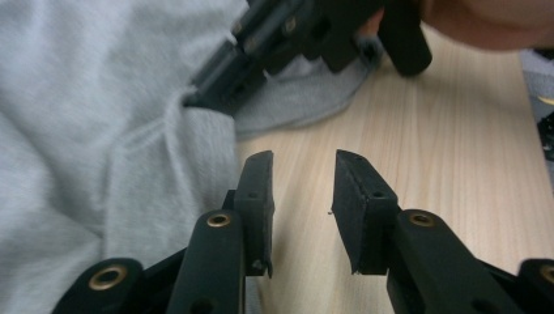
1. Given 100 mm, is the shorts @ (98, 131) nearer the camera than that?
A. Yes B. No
B
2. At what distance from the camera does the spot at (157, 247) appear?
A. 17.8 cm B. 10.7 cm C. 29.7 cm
B
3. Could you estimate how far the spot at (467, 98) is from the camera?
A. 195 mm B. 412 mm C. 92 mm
A
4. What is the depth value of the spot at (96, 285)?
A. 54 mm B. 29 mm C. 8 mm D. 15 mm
A
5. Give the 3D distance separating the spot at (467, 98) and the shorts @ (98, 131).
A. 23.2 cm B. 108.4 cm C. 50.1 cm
A
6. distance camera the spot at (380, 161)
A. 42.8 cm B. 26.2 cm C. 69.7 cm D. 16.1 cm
D
